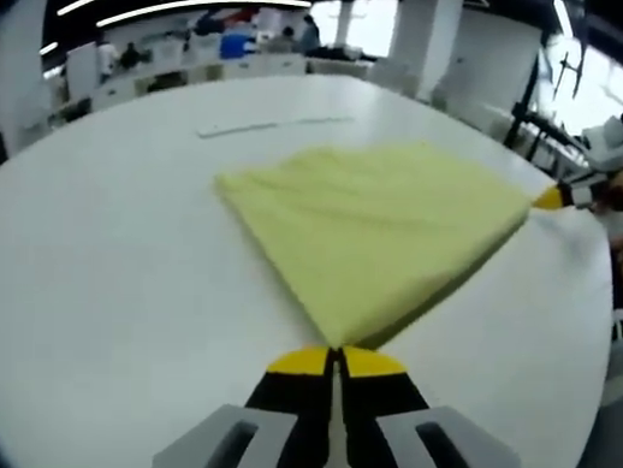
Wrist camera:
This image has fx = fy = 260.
### Which is nearer in depth, point (298, 310) or point (518, 66)?
Point (298, 310).

### Is it the case that point (521, 81) is closer to the camera than point (475, 176)?
No.

### Does the camera see point (470, 231) from a shorter distance than point (156, 418)?
No.

### Between point (475, 176) and point (405, 321), what's the distance?
10.6 inches.

